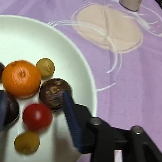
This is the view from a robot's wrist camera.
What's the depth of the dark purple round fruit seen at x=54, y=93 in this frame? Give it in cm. 15.7
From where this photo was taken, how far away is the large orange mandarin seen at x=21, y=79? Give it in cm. 14.6
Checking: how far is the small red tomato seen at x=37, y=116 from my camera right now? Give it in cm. 13.4
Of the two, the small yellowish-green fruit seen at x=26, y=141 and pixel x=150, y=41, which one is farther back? pixel x=150, y=41
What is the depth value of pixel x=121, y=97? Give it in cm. 21.0
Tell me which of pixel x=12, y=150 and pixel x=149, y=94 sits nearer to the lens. pixel x=12, y=150
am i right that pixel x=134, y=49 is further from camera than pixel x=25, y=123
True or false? True.
